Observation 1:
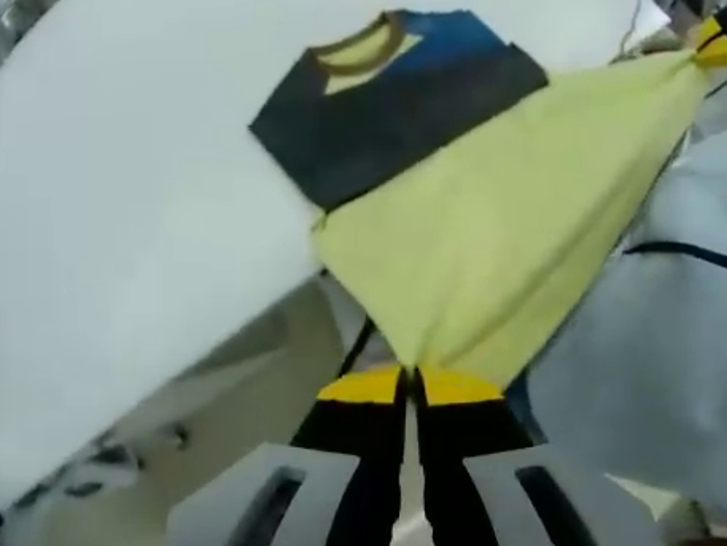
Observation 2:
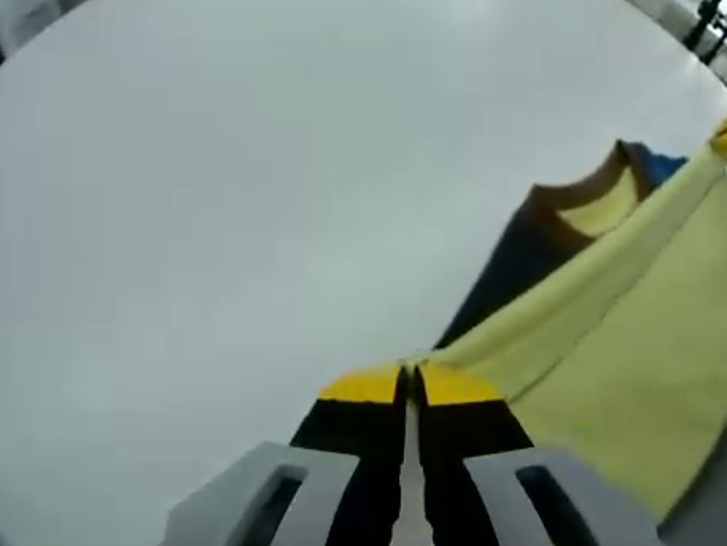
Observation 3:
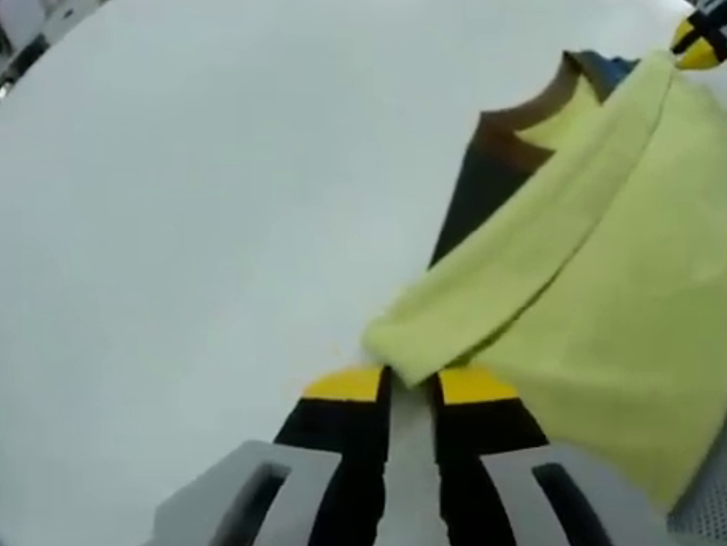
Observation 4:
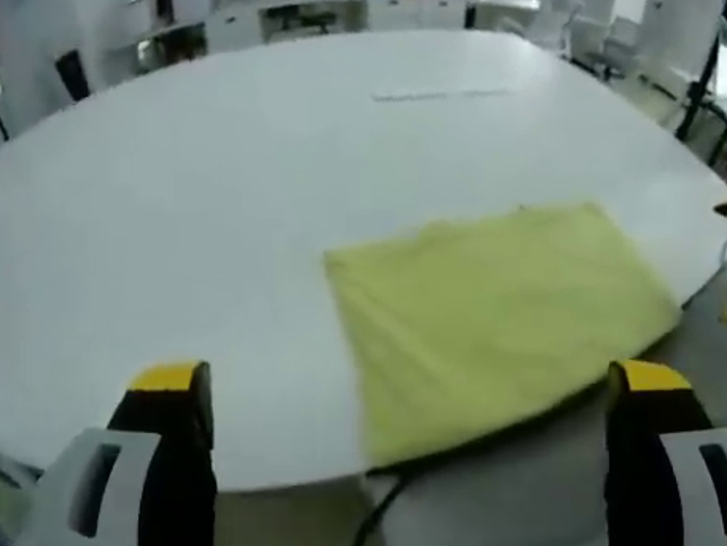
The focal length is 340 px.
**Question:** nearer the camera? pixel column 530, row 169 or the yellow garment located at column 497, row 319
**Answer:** the yellow garment located at column 497, row 319

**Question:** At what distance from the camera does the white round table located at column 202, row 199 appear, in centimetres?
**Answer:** 42.4 cm

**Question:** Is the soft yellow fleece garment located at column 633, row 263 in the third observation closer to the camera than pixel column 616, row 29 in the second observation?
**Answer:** yep

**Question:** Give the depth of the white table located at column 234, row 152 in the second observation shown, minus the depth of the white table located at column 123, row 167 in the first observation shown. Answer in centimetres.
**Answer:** -14.2 cm

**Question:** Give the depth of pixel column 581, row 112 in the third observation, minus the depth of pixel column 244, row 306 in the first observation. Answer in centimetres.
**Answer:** -15.3 cm

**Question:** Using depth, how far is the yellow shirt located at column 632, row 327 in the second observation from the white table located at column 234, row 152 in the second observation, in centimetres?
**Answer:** 26.3 cm

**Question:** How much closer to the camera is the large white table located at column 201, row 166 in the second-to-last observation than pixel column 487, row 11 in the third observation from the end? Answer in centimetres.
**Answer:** 11.9 cm

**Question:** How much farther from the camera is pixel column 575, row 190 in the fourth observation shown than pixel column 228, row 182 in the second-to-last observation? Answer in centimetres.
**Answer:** 23.9 cm

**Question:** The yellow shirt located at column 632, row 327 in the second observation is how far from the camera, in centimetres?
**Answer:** 14.1 cm

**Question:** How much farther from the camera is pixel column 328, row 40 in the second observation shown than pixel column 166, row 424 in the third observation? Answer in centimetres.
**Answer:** 12.7 cm

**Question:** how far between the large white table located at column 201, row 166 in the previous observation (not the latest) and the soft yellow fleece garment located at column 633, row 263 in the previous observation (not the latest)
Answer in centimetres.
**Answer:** 24.1 cm

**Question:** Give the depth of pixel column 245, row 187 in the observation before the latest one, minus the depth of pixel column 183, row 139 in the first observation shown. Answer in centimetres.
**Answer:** -17.2 cm

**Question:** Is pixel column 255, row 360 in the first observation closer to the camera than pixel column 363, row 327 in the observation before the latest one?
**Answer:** nope

